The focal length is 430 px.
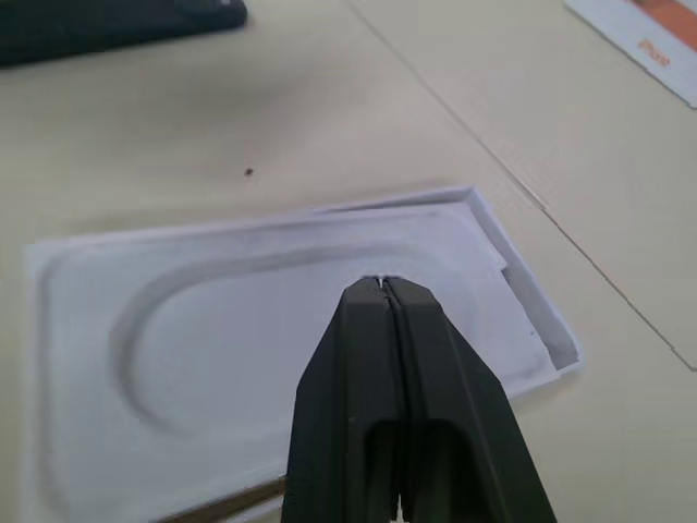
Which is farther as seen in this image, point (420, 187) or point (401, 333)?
point (420, 187)

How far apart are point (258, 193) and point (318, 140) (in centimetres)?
5.2

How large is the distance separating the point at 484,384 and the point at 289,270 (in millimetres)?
92

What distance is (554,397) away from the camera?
0.172 metres

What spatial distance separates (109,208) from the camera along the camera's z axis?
17.0cm

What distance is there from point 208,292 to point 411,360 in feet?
0.280

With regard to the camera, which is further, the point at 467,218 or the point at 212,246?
the point at 467,218

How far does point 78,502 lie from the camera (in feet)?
0.316

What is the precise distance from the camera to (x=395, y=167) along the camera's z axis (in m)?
0.229

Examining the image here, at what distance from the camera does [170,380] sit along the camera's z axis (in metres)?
0.116

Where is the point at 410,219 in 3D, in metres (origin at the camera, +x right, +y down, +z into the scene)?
(0.028, -0.018, 0.181)

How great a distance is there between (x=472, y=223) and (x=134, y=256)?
0.142 metres

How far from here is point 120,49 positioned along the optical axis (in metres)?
0.223

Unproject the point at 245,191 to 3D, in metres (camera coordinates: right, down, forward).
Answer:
(-0.044, -0.031, 0.193)

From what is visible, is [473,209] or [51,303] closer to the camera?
[51,303]

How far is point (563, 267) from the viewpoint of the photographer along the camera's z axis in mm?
220

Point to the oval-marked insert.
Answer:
(219,328)

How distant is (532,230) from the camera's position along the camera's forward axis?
23.0 centimetres
